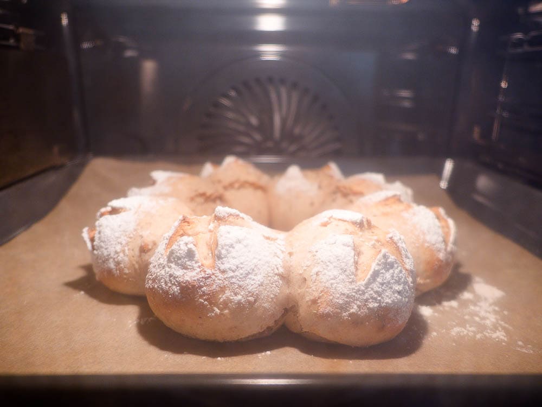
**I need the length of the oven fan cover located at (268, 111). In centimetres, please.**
The true length of the oven fan cover located at (268, 111), not its pixel size, is 18.4 centimetres.

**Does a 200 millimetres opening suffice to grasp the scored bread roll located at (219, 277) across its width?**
yes

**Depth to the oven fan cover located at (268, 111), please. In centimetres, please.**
The oven fan cover located at (268, 111) appears at a camera distance of 67.4 centimetres.

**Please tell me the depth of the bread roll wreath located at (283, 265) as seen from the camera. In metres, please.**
The bread roll wreath located at (283, 265) is at a depth of 0.435 metres.

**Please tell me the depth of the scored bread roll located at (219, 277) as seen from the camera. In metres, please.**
The camera sees the scored bread roll located at (219, 277) at a depth of 0.413 metres.

